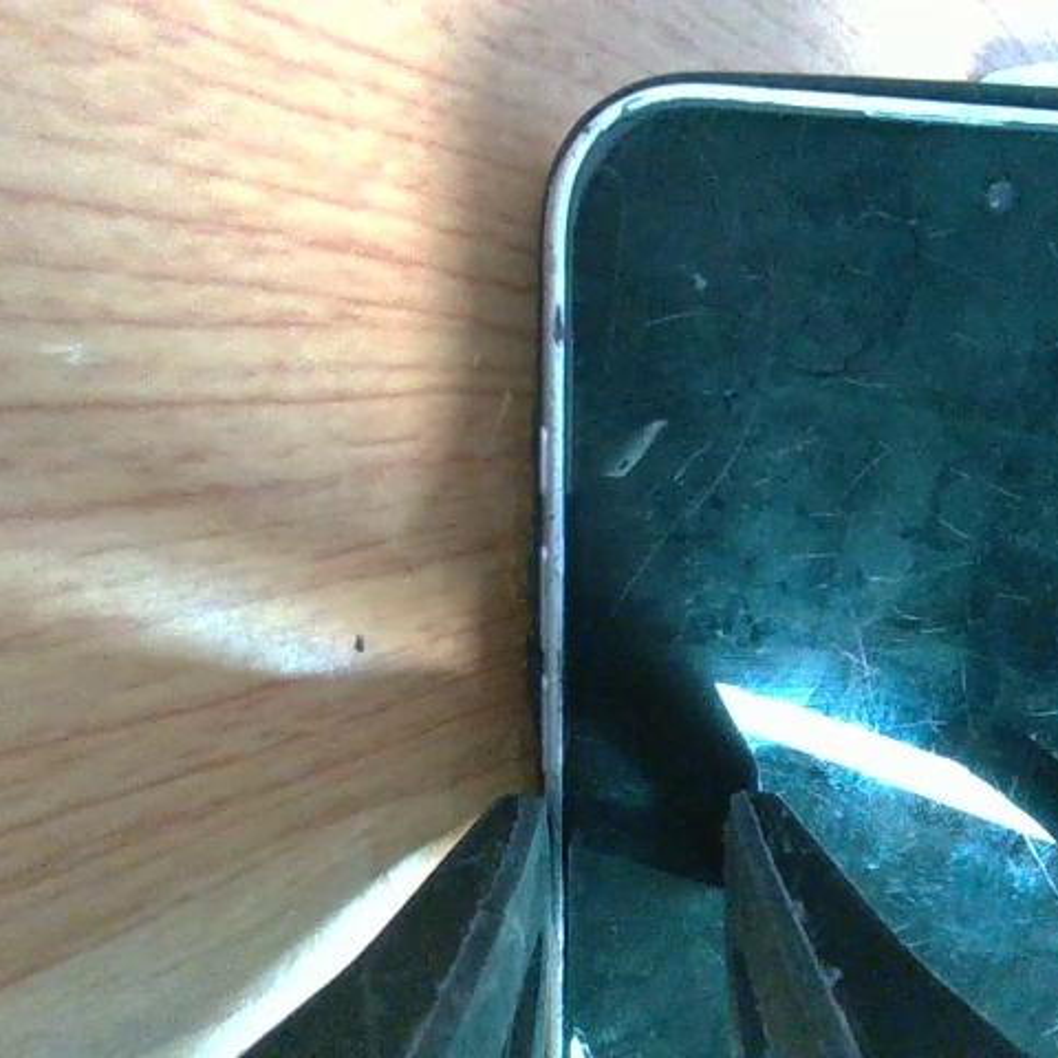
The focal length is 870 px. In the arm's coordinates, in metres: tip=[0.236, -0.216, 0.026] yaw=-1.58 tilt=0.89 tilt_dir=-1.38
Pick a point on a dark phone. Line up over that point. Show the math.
Dark phone: pixel (889, 342)
Going straight down, the gripper lands at: (610, 833)
Gap right in the image ≈ 0.023 m
Gap up in the image ≈ 0.053 m
Image right, in the arm's axes = (cos(yaw), sin(yaw)) = (cos(-1.58), sin(-1.58)) = (-0.009, -1.000)
Image up, in the arm's axes = (-sin(yaw), cos(yaw)) = (1.000, -0.009)
Move = gap right · image right + gap up · image up = 0.023 · (-0.009, -1.000) + 0.053 · (1.000, -0.009) = (0.053, -0.023) m
Target = tip + move = (0.236, -0.216) + (0.053, -0.023) = (0.289, -0.239) m
Length of the move = √(0.053² + (-0.023)²) = 0.058 m
Lined up before moving (within 0.02 m)? 0.058 ≥ 0.02, so no
